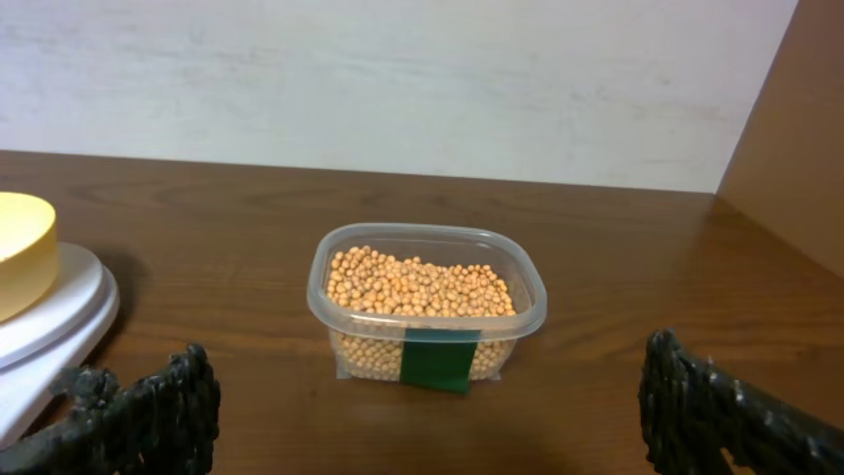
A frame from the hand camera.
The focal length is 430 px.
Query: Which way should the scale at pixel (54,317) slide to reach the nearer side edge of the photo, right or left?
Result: Left
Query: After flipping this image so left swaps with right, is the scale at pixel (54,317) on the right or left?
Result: Right
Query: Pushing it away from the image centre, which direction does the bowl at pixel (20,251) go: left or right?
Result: Left
